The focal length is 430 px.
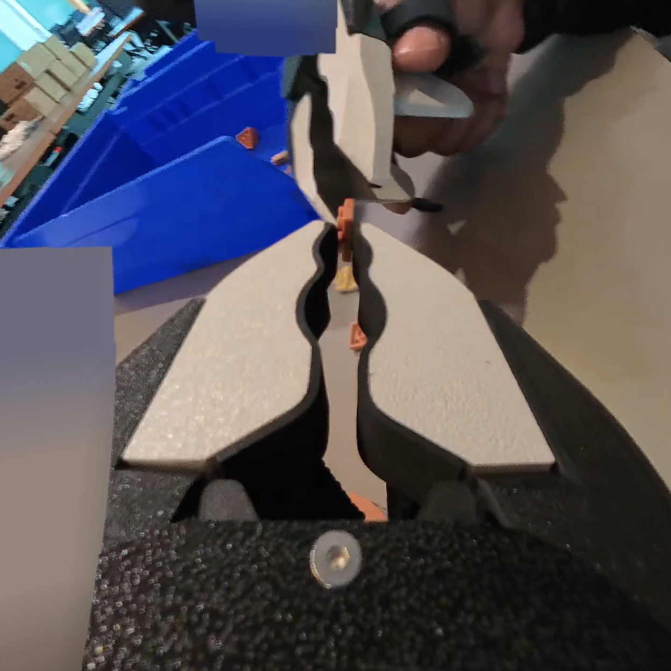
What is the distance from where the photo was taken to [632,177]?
7.81 inches

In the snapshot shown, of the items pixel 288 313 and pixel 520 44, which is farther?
pixel 520 44

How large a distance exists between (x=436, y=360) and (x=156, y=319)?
0.34 m

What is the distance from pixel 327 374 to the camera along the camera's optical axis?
245 millimetres

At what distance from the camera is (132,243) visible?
0.34 m

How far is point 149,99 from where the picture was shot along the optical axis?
43.9 centimetres

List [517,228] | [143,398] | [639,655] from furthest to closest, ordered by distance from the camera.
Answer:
1. [517,228]
2. [143,398]
3. [639,655]

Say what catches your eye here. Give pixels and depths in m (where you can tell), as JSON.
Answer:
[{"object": "small orange square plate", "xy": [345, 224]}, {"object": "grey table", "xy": [663, 252], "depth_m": 0.177}]

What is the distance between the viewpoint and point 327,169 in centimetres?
17.5

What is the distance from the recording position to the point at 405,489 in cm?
7.7

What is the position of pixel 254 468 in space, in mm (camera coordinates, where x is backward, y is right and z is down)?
(-71, -13, 19)

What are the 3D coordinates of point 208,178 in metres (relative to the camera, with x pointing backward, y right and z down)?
(-0.258, -0.080, -0.100)

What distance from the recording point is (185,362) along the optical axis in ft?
0.27

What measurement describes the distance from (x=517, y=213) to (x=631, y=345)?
90 millimetres

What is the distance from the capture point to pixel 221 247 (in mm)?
338

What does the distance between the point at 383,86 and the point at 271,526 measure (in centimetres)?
13.8

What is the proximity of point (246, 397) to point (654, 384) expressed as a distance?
0.518 ft
